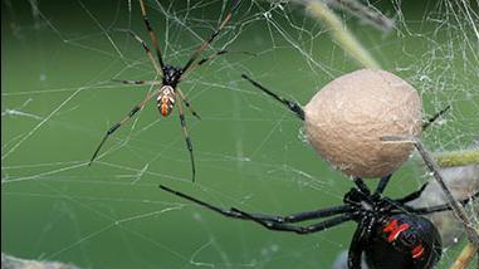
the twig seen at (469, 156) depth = 0.16 meters
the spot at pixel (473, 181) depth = 0.18 meters
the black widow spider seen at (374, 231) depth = 0.20 meters
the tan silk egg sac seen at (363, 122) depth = 0.16 meters
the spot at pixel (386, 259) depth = 0.19 meters
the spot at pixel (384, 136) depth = 0.16 meters
